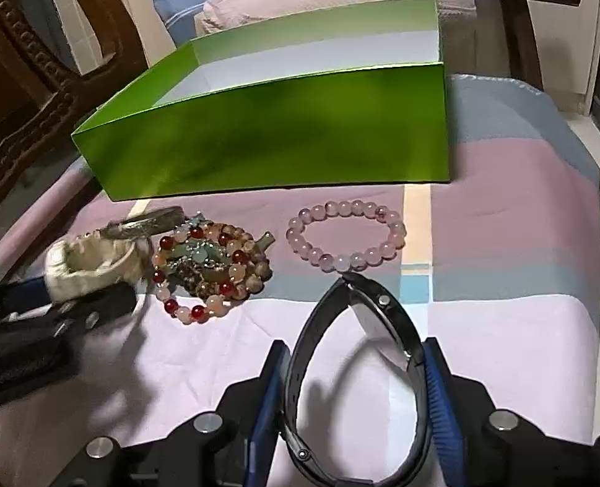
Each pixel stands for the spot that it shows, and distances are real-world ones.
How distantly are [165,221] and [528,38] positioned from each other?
86.3cm

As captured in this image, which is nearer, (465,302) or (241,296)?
(465,302)

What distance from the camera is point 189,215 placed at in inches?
9.87

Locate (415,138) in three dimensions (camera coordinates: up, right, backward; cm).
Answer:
(5.6, 5.9, -18.9)

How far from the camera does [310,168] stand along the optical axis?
0.224 m

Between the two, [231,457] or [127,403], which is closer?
[231,457]

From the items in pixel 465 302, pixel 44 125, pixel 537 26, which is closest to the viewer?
pixel 465 302

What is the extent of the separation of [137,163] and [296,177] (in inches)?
4.81

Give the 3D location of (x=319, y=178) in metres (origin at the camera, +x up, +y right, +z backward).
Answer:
(0.039, 0.012, -0.228)

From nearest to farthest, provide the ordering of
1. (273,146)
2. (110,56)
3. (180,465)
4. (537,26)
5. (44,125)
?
1. (180,465)
2. (273,146)
3. (44,125)
4. (110,56)
5. (537,26)

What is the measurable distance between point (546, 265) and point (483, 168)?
0.080 metres

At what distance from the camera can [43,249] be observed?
0.909 ft

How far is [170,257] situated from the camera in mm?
204

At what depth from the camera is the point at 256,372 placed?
156 mm

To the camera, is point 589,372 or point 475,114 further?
point 475,114

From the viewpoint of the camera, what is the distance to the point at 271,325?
0.171 meters

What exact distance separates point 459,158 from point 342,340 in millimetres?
138

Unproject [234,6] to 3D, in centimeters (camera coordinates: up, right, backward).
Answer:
(31.6, -9.9, -43.6)

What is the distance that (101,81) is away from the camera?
33.8 centimetres

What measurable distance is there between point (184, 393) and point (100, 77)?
34.1 cm

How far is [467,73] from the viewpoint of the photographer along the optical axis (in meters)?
0.990

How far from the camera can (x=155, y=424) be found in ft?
0.488

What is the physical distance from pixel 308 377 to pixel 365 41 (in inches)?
12.69
